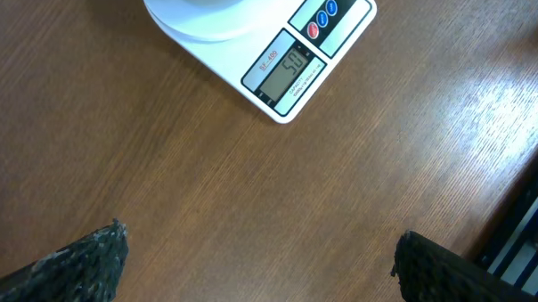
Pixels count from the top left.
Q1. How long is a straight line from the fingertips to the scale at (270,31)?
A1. Close to 22.9 cm.

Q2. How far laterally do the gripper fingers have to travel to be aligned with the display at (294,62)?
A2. Probably 2.8 cm right.

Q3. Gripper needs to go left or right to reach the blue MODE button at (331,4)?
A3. I'd say right.

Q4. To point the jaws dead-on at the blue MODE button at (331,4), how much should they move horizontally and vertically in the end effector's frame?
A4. You'd move 6.5 cm right and 7.0 cm up.

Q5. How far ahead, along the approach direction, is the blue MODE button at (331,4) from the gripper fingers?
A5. Looks like 24.0 cm.

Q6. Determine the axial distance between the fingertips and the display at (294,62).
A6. 21.4 cm more.

